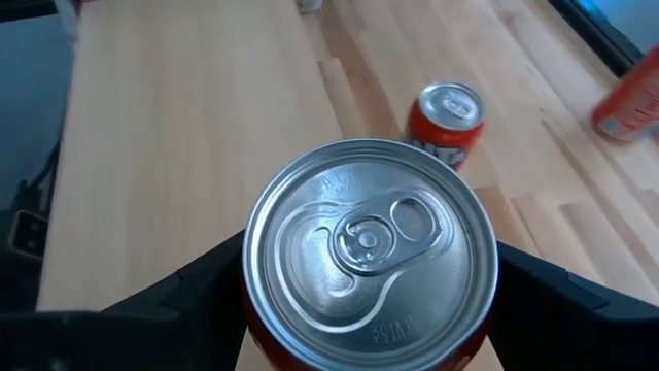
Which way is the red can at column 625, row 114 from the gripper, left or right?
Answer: right
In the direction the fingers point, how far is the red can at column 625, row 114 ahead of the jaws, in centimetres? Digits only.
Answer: 28
